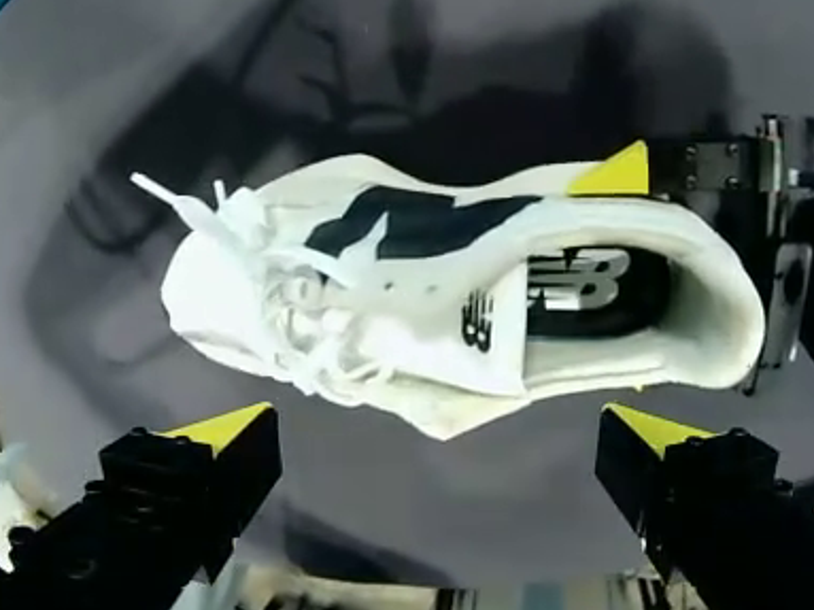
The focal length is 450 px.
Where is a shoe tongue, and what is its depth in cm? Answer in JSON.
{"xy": [470, 349], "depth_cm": 14.7}
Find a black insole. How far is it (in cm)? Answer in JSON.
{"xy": [594, 290], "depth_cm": 20.1}
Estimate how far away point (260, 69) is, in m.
0.23
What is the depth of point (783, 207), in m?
0.15
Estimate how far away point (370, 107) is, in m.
0.23
